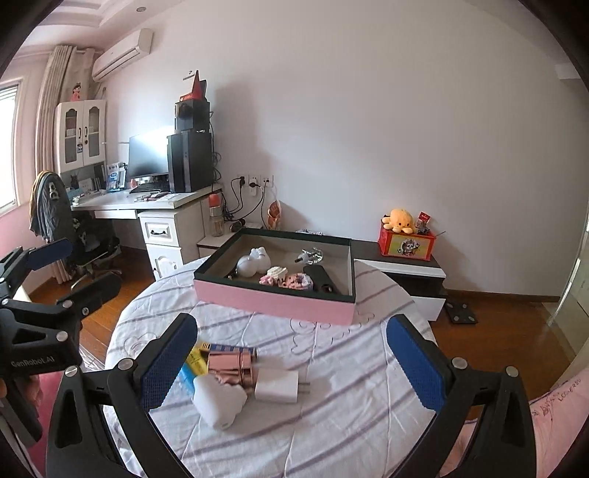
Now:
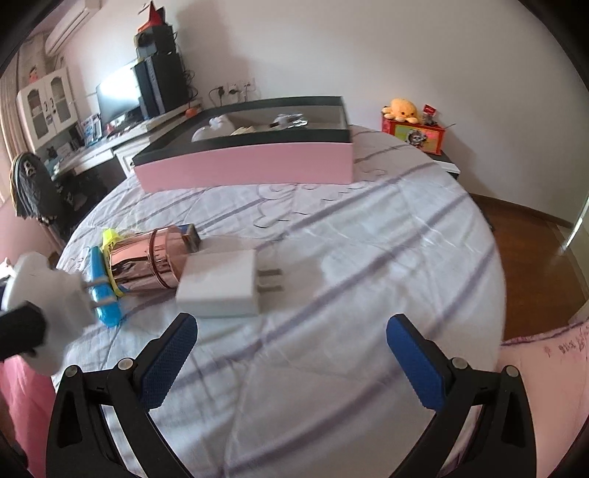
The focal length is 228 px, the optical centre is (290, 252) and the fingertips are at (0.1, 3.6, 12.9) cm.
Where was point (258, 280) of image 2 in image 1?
[296, 386]
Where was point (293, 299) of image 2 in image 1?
[315, 397]
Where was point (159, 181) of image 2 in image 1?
[215, 297]
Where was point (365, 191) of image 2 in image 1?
[358, 332]
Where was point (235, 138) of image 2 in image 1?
[281, 290]
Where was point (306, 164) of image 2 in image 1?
[324, 312]
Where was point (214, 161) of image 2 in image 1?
[261, 298]
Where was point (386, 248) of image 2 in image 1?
[365, 372]
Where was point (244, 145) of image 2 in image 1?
[286, 295]
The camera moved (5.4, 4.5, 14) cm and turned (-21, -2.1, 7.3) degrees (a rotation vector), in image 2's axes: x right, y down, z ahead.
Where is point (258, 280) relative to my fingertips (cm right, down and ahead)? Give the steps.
Match in image 1: (296, 386)
Lens distortion: too large to triangulate
Estimated depth ≈ 14.8 cm
Right of the camera = (x - centre x) × depth / focal length = (258 - 290) × 14.8 / 228 = -2.1 cm
Down from the camera = (y - centre y) × depth / focal length = (280 - 252) × 14.8 / 228 = 1.8 cm
From the fingertips = (right, down, depth) - fingertips = (-2.1, 1.8, 14.8) - (0.1, 3.6, 12.9) = (-2.2, -1.8, 1.9) cm
Between the fingers? no
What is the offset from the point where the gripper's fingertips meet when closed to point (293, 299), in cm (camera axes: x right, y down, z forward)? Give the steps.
Match in image 1: (315, 397)
Lens distortion: too large to triangulate
Estimated depth ≈ 13.5 cm
Right of the camera = (x - centre x) × depth / focal length = (293 - 290) × 13.5 / 228 = 0.2 cm
Down from the camera = (y - centre y) × depth / focal length = (299 - 252) × 13.5 / 228 = 2.8 cm
From the fingertips = (right, down, depth) - fingertips = (0.2, 2.8, 13.5) - (0.1, 3.6, 12.9) = (0.1, -0.8, 0.6) cm
Between the fingers? maybe
